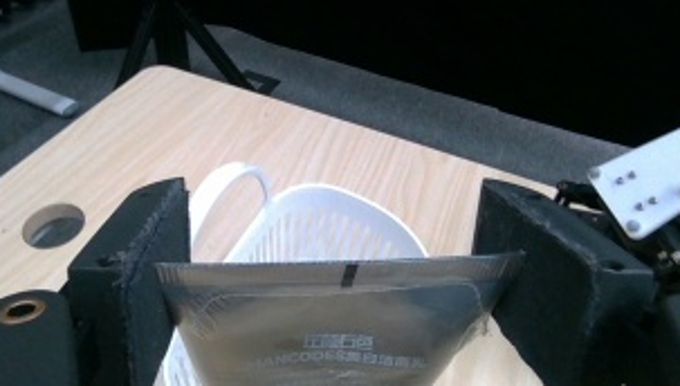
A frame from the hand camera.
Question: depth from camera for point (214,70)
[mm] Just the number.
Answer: 1790

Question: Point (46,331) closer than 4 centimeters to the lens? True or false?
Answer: false

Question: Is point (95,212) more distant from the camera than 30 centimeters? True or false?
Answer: true

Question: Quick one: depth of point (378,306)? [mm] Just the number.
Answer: 73

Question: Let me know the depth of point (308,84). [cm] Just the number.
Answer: 169.1

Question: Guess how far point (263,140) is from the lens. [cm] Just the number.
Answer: 48.7

